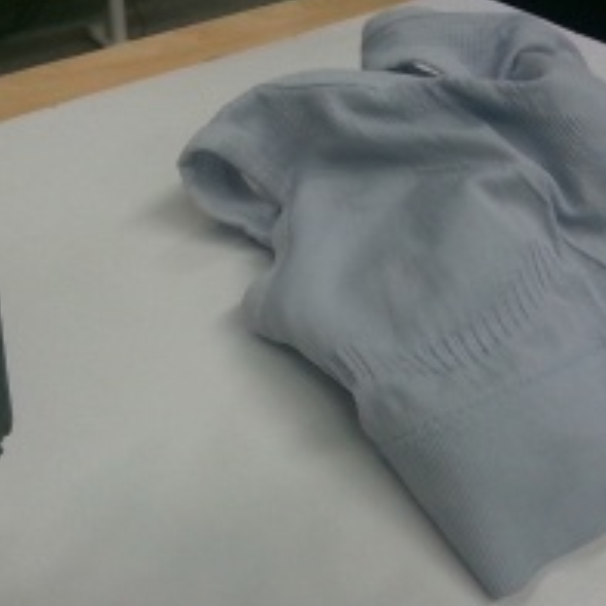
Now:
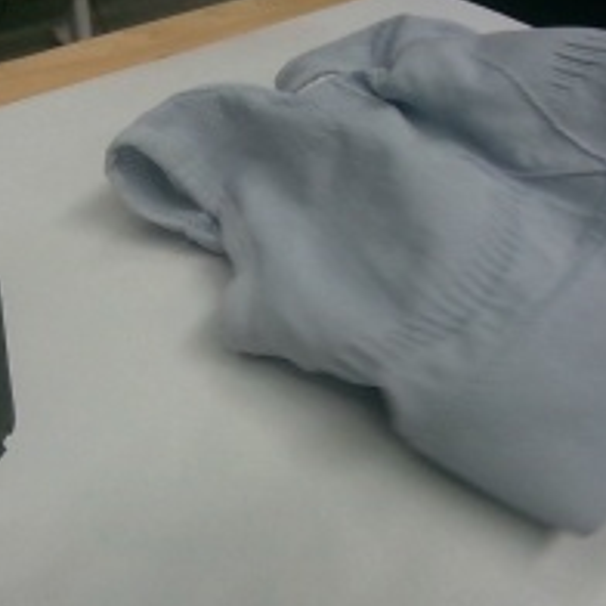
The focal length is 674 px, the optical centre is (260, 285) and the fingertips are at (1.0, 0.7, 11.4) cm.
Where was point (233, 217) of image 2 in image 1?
[292, 216]
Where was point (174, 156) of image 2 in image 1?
[249, 151]
